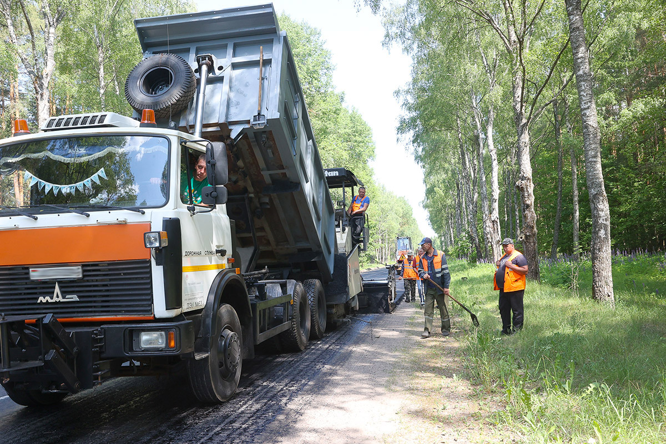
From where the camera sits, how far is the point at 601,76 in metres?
21.9

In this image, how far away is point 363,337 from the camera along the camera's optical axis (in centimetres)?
916

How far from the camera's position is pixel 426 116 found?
2605 cm

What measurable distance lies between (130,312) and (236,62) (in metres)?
3.58

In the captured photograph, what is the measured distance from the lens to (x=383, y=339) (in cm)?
890

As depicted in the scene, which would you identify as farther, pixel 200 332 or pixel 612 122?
pixel 612 122

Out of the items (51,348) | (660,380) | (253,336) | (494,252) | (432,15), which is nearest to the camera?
(51,348)

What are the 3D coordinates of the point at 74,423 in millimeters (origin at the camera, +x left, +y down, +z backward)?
(2469, 1928, -4586)

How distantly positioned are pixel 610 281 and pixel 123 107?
20.3 m

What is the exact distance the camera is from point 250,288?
636 centimetres

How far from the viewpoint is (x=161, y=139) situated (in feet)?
14.9

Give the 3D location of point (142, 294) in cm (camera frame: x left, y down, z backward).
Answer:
(161, 62, -406)

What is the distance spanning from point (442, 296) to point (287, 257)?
3.13 meters

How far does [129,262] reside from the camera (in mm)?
4051

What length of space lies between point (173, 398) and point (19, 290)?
6.83ft

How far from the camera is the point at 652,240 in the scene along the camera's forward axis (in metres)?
25.7

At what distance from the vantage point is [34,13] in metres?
20.5

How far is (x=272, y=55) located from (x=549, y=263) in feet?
52.7

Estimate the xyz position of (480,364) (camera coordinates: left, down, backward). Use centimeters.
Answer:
(-182, 176, -593)

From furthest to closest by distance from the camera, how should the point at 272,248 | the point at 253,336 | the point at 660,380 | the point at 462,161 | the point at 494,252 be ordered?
1. the point at 462,161
2. the point at 494,252
3. the point at 272,248
4. the point at 253,336
5. the point at 660,380

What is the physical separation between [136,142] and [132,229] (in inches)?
37.4

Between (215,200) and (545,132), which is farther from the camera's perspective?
(545,132)

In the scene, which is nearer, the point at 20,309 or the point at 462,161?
the point at 20,309
